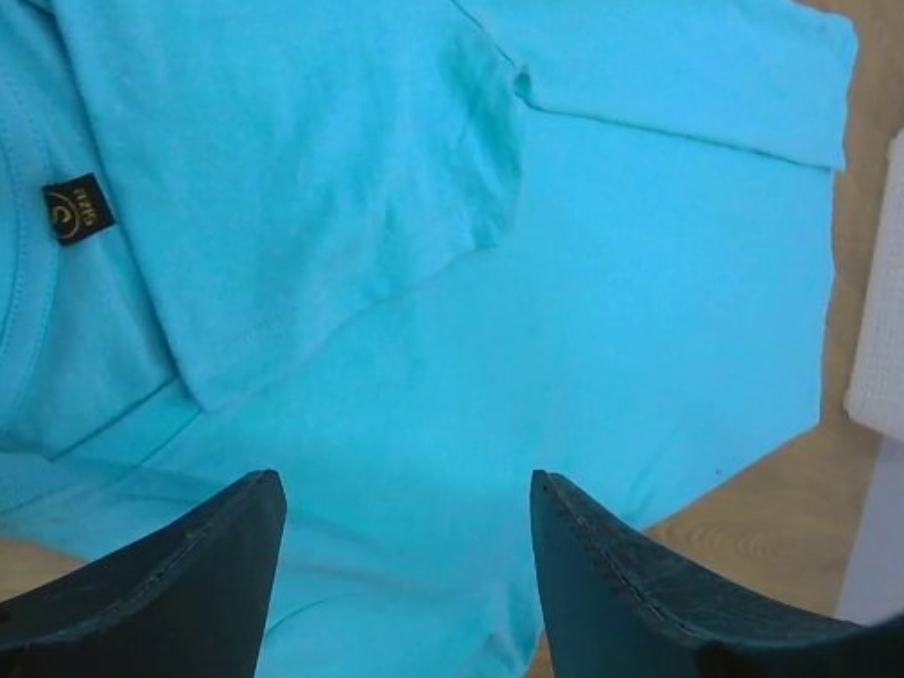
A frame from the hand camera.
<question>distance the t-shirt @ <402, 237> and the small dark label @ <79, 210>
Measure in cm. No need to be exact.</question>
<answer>12 cm</answer>
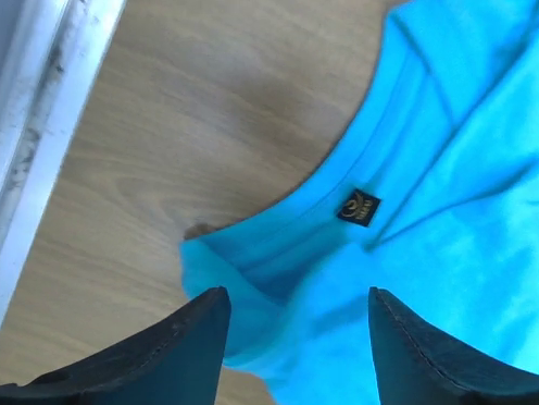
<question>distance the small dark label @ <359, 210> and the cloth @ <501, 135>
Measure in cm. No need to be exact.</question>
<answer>8 cm</answer>
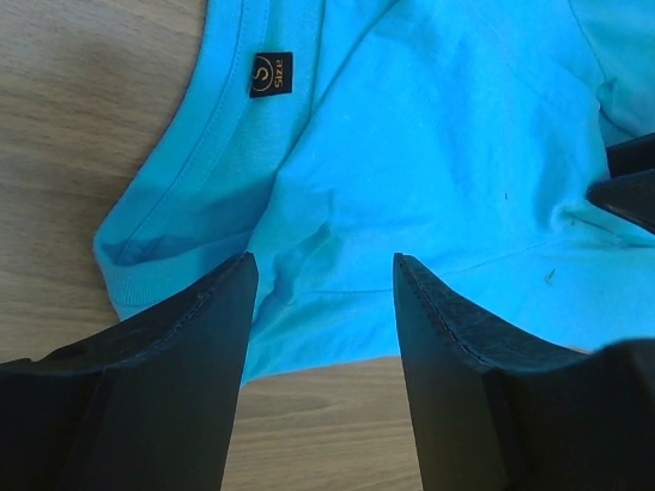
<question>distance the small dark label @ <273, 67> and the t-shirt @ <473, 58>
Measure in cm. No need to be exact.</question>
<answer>9 cm</answer>
